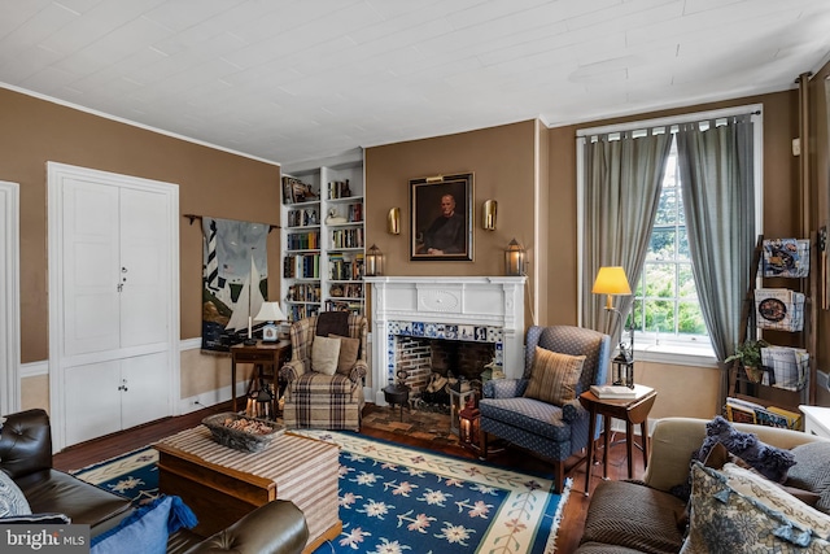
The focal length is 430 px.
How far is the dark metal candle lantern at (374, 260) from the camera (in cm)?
462.5
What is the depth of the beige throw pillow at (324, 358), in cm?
423.8
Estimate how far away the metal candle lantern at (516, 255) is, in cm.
380.3
